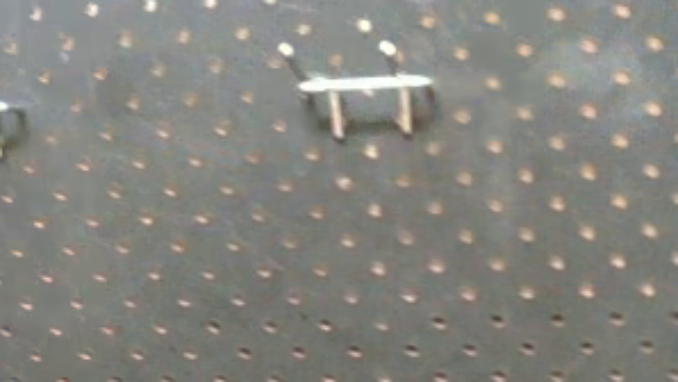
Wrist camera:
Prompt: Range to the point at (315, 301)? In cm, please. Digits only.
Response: 33.0

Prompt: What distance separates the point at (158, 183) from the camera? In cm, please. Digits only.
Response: 33.4

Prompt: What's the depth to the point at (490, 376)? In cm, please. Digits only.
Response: 32.1

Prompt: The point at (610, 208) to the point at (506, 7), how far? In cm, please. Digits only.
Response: 9.1

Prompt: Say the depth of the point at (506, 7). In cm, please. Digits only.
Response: 29.7

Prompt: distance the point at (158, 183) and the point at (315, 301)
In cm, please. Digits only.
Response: 8.6

